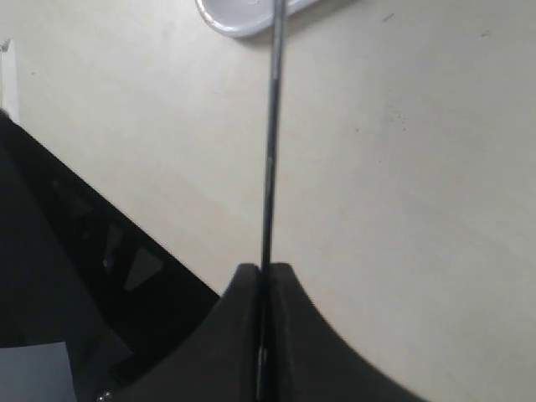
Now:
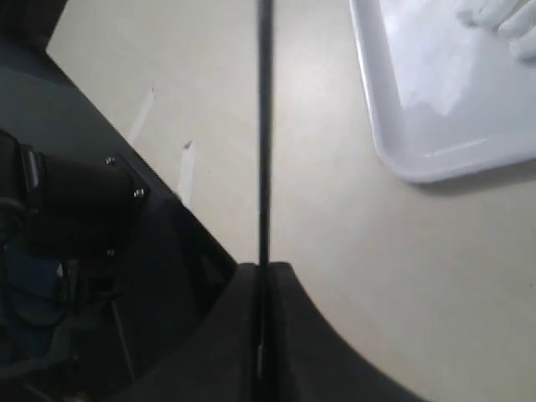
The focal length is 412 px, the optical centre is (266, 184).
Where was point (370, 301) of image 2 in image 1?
[214, 183]
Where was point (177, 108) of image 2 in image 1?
out of view
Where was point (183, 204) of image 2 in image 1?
[12, 120]
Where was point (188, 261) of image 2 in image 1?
[32, 186]
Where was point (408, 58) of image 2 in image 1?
out of view
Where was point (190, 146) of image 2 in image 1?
[9, 47]
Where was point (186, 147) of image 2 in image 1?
[4, 49]
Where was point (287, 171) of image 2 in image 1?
[115, 54]
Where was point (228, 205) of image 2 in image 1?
[59, 110]
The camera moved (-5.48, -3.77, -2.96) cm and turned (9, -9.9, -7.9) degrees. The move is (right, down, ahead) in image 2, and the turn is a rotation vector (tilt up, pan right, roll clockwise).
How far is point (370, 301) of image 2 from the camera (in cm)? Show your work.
Match in image 1: (214, 183)
Lens distortion: small
Without the rotation = (214, 183) rotated by (-9, 9.9, 7.9) degrees = (281, 246)
Shift in x = 281 − 370 = -89 px
Pixels from centre = 281 − 266 = 15 px
Depth = (focal length × move right − pixels from centre × move ahead) / shift = (412 × (-5.48) − 15 × (-2.96)) / (-89) = (-2257.76 − (-44.4)) / (-89) = -2213.36 / (-89) = 24.9 cm
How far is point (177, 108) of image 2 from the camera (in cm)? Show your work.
Match in image 1: out of view, so can't triangulate
Depth ≈ 42.3 cm
